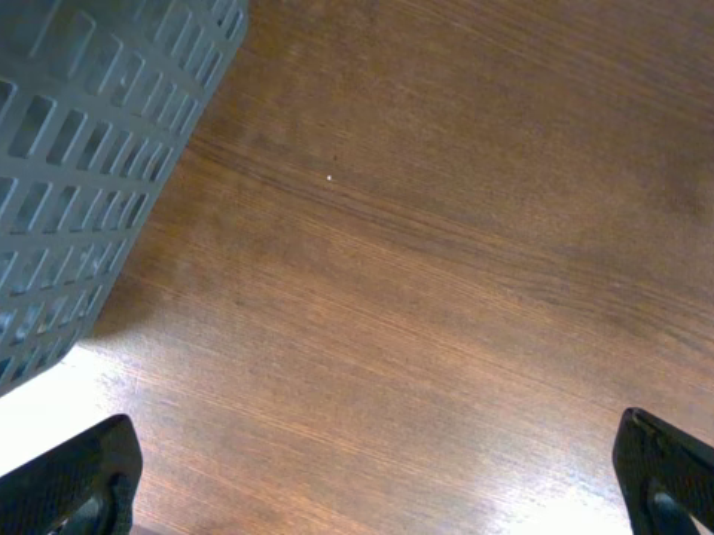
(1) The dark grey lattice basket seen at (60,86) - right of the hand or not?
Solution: no
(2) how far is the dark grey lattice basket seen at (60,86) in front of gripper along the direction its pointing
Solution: The approach-axis offset between the TCP and the dark grey lattice basket seen at (60,86) is 141mm.
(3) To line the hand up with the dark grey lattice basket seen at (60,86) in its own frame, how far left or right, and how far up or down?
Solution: Aligning the claw with the dark grey lattice basket seen at (60,86) in the gripper's frame takes 133mm left and 53mm up.
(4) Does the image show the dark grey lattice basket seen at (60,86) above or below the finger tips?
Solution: In the image, the dark grey lattice basket seen at (60,86) is above the finger tips.
